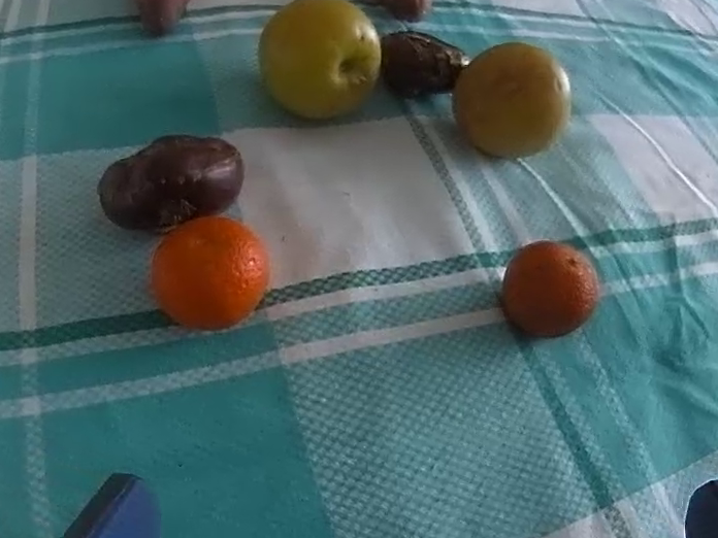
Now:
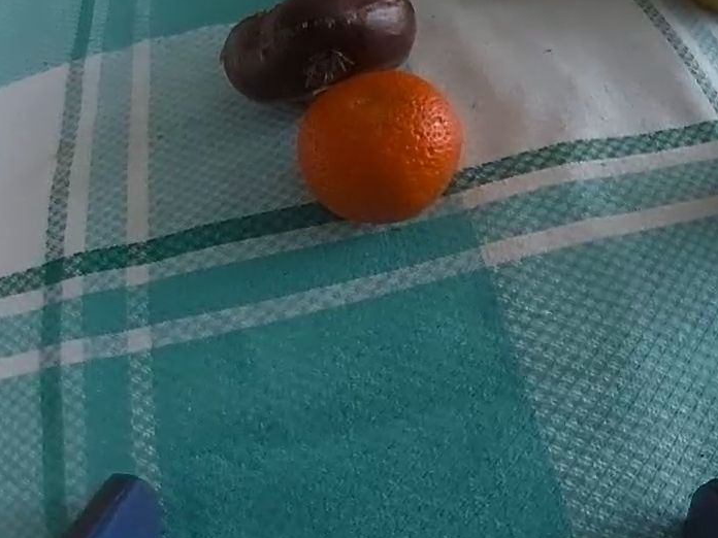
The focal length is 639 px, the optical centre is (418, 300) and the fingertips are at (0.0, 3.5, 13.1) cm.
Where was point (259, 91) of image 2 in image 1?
[124, 221]
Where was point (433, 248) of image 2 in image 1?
[244, 350]
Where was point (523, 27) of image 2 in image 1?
[329, 171]
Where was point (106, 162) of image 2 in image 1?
[2, 260]
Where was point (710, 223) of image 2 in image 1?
[454, 335]
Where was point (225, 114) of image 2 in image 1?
[95, 231]
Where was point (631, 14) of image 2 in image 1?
[418, 162]
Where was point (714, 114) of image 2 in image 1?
[471, 249]
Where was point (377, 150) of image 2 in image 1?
[208, 280]
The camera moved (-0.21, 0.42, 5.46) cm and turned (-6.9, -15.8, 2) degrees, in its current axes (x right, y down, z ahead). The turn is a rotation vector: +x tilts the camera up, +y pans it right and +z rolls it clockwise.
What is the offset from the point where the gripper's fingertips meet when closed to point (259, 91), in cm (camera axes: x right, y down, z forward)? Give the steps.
In image 1: (124, 221)
Lens distortion: too large to triangulate
Estimated depth ≈ 13.8 cm
Right of the camera ≈ -3.7 cm
Down from the camera ≈ -4.8 cm
From the fingertips = (right, down, depth) − fingertips = (-3.7, -4.8, 13.8) − (0.0, 3.5, 13.1) = (-3.7, -8.3, 0.7) cm
Between the fingers? no
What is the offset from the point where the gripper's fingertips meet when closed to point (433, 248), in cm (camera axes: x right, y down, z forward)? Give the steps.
In image 1: (244, 350)
Lens distortion: too large to triangulate
Estimated depth ≈ 13.8 cm
Right of the camera = (x − centre x) × depth / focal length = (433 − 418) × 13.8 / 639 = 0.3 cm
Down from the camera = (y − centre y) × depth / focal length = (248 − 300) × 13.8 / 639 = -1.1 cm
From the fingertips = (right, down, depth) − fingertips = (0.3, -1.1, 13.8) − (0.0, 3.5, 13.1) = (0.3, -4.6, 0.7) cm
Between the fingers? no
